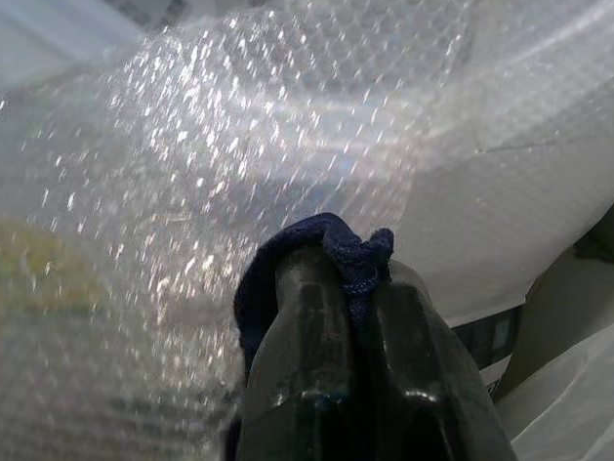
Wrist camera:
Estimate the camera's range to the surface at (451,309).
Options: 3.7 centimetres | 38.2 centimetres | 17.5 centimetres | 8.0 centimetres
38.2 centimetres

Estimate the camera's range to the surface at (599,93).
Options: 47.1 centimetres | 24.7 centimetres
24.7 centimetres

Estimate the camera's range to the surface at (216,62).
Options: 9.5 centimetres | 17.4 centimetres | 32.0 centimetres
17.4 centimetres

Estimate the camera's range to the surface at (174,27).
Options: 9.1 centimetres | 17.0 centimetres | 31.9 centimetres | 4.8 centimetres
17.0 centimetres

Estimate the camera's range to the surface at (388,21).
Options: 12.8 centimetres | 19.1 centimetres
19.1 centimetres

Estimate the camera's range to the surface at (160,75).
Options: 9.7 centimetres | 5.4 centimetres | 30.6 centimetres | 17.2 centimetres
17.2 centimetres

